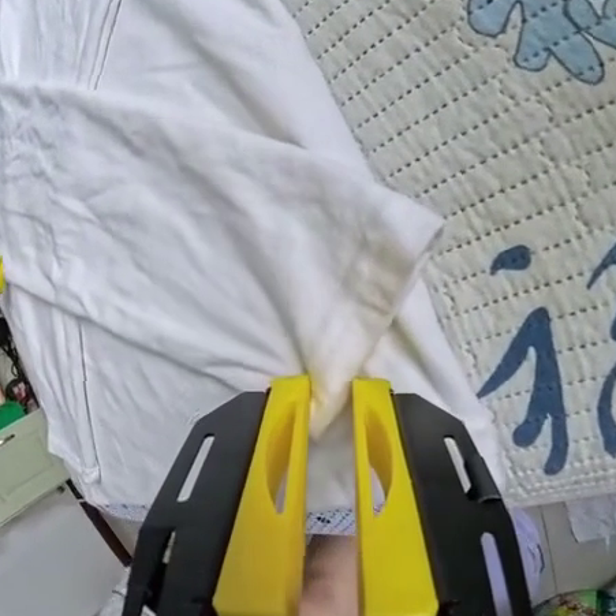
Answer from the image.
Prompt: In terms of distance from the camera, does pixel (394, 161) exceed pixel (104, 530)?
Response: No.

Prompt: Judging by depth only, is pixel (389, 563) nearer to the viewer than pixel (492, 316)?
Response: Yes.

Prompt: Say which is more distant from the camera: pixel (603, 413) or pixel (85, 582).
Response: Pixel (85, 582).

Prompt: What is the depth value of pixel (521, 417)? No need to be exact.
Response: 138 mm.

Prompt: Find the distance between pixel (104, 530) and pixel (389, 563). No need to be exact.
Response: 2784 mm.

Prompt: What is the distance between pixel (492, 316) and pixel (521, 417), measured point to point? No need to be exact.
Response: 43 mm.

